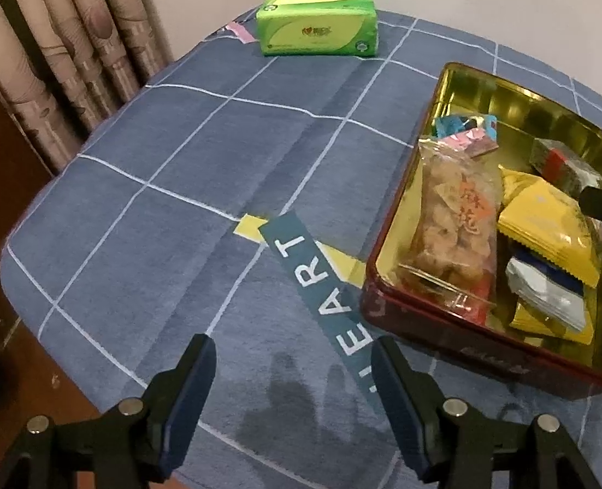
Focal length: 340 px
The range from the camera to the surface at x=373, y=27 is 30 cm.
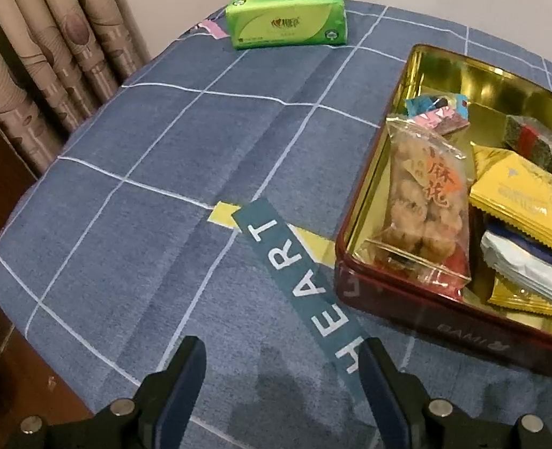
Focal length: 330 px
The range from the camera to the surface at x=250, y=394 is 16 cm.
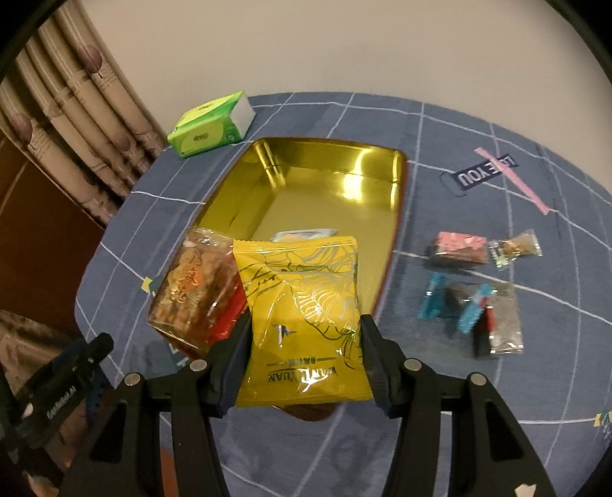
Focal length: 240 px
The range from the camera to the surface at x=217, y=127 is 31 cm.
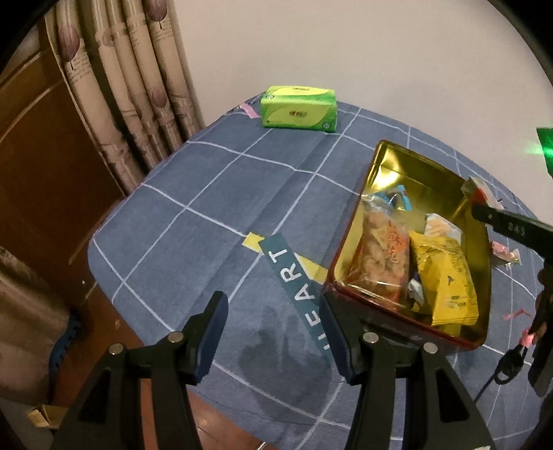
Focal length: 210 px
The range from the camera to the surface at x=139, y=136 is 56 cm.
